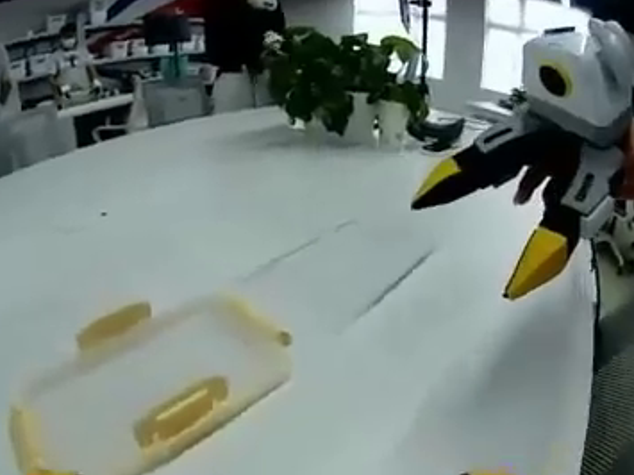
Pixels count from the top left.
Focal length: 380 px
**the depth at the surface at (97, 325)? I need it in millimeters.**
222

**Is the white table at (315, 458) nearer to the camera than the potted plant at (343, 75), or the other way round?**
white table

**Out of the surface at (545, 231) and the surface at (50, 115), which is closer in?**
surface at (545, 231)

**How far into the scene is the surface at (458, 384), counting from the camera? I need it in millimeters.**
233

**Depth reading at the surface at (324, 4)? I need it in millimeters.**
5423

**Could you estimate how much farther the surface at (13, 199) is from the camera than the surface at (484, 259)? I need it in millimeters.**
177

